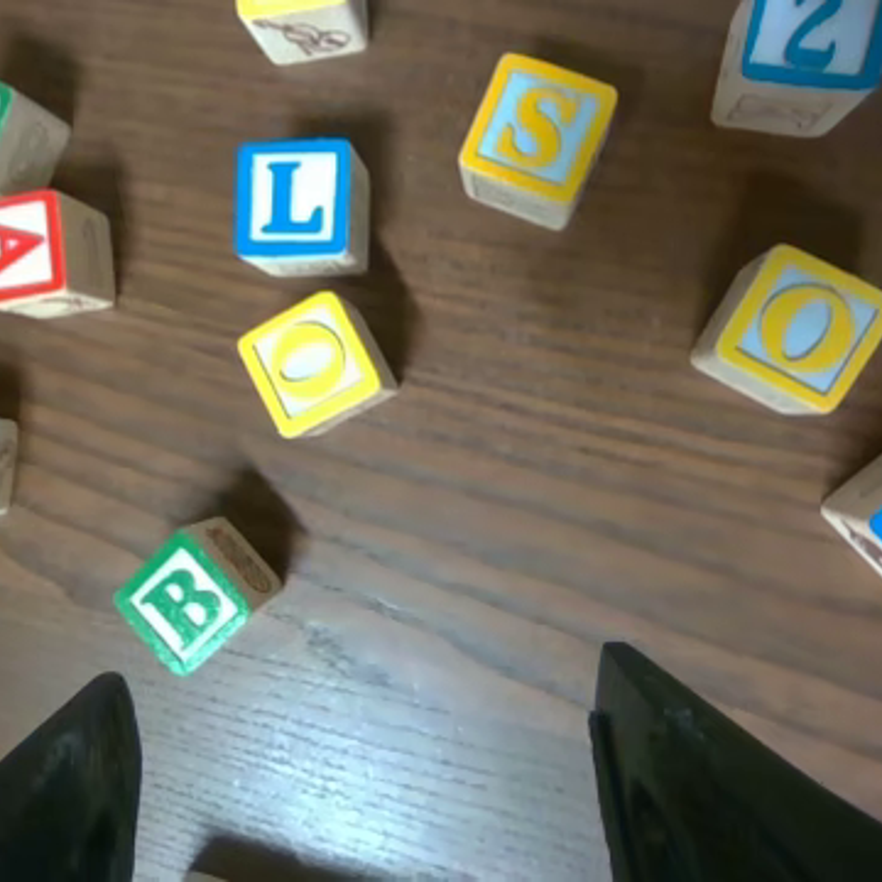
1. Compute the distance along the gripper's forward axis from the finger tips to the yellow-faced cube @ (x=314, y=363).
12.3 centimetres.
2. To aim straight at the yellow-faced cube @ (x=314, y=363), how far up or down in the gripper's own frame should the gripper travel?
0.3 centimetres up.
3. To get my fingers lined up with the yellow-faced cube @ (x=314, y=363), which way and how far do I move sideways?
0.8 centimetres to the left.
